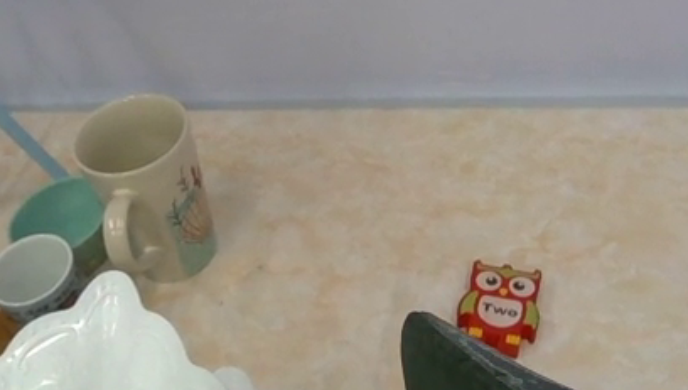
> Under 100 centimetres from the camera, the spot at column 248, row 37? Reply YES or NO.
YES.
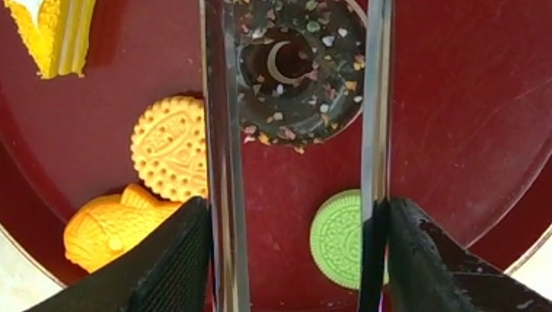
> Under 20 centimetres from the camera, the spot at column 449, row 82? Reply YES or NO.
NO.
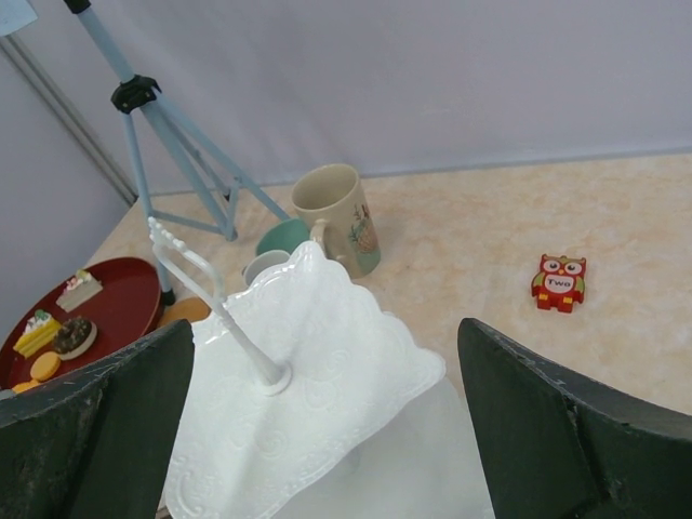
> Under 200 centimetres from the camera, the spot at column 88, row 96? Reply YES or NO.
YES.
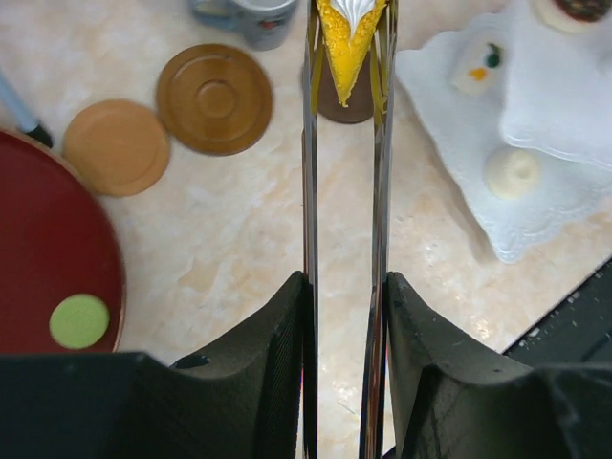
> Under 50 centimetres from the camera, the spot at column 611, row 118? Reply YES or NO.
YES.
